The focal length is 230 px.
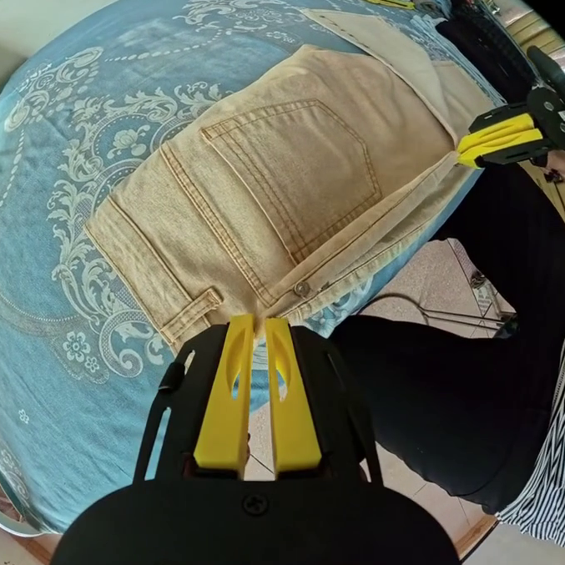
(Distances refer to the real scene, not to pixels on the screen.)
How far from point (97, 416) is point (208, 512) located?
38.3 cm

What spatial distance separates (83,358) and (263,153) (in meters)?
0.407

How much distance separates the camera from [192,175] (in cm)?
29.1

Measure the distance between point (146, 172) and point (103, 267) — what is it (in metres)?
0.153

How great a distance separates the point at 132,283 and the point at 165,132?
10.17 inches

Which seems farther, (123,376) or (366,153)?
(366,153)

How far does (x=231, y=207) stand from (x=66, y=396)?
1.311ft

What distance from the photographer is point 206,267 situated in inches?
11.48

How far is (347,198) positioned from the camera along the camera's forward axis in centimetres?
33.8

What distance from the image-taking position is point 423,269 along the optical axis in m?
1.196

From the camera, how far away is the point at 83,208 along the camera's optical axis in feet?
0.940

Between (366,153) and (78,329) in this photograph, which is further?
(366,153)

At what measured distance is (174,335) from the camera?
286 millimetres

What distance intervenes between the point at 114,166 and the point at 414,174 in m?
0.504

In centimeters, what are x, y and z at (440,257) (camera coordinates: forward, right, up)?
(123.2, 92.9, 18.4)

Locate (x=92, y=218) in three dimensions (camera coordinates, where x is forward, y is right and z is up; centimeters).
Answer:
(28.7, -28.9, 11.6)

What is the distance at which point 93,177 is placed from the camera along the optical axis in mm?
294

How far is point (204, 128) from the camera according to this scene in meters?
0.301

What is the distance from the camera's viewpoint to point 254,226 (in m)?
0.304

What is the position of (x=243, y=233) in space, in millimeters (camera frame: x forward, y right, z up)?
(301, -49, 65)

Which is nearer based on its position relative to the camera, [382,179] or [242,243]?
[242,243]
